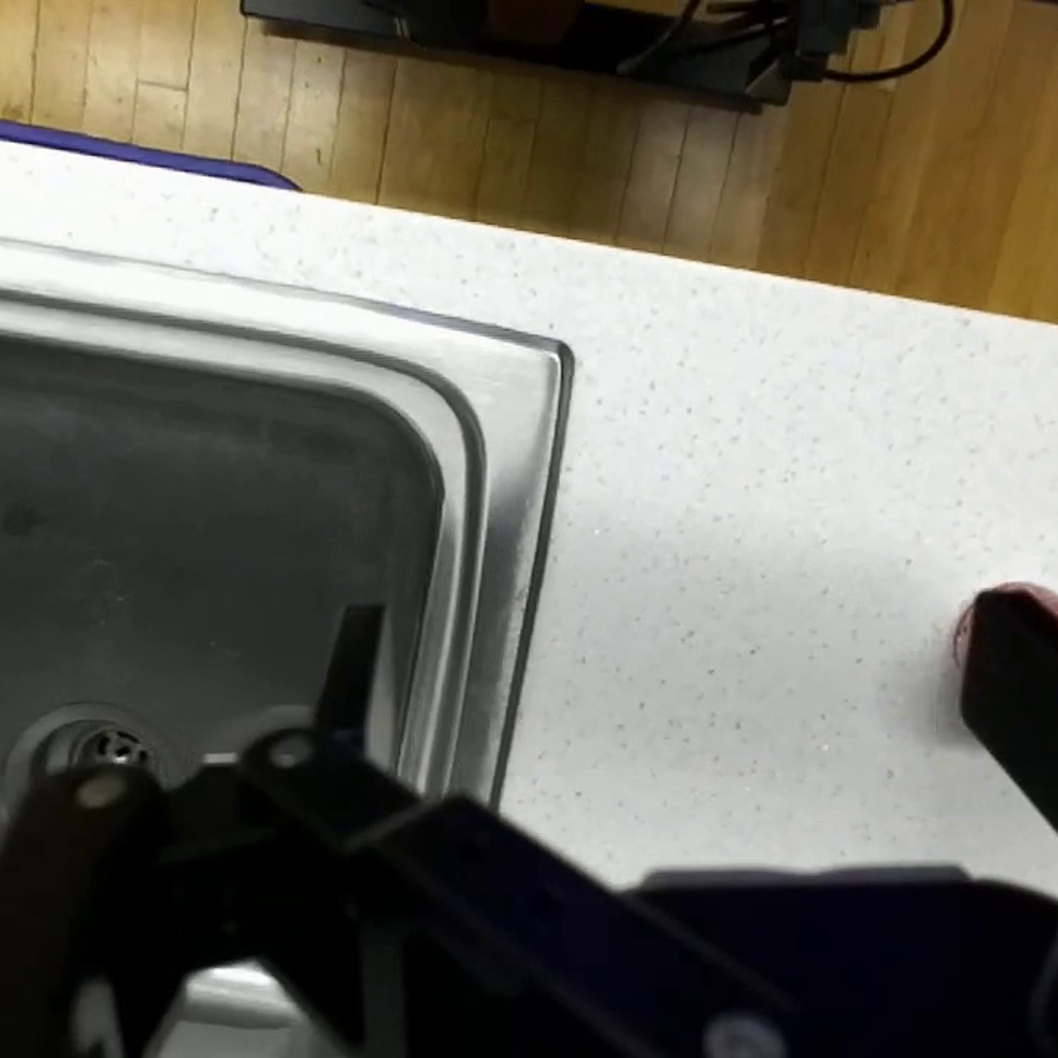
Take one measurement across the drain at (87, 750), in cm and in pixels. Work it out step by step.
Real size ~ 9.3 cm
Endpoints: (3, 764), (159, 739)
Size in the image = sqrt((159 - 3)**2 + (764 - 739)**2) = 158 px
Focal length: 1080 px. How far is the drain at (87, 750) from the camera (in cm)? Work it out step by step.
Depth = focal length * real size / size in the image = 1080 * 9.3 / 158 = 63.6 cm
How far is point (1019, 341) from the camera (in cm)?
48.7
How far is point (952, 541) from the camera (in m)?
0.504
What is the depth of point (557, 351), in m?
0.476
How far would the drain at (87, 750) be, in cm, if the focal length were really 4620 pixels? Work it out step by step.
Depth = focal length * real size / size in the image = 4620 * 9.3 / 158 = 271.9 cm
